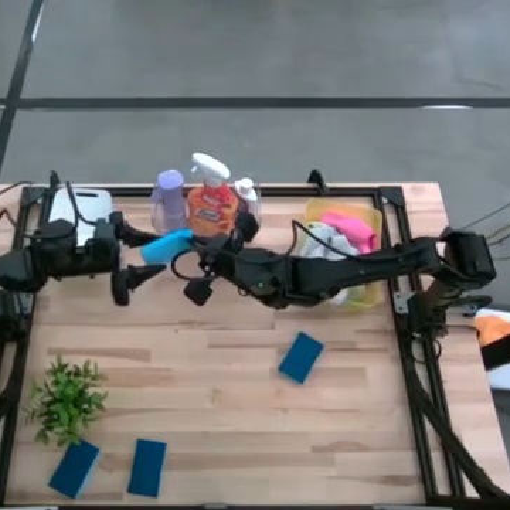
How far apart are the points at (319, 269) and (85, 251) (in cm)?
41.5
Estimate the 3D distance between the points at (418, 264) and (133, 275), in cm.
46.5
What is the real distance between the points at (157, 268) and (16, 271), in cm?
24.9
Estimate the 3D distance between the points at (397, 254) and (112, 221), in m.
0.505
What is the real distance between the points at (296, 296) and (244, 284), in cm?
9.6
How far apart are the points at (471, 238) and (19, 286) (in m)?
0.750
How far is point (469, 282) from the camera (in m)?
0.669
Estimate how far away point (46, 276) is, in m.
0.794
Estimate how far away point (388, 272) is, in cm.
68.3
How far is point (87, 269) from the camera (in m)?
0.828
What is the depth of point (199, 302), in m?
0.805
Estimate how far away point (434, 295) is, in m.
0.827
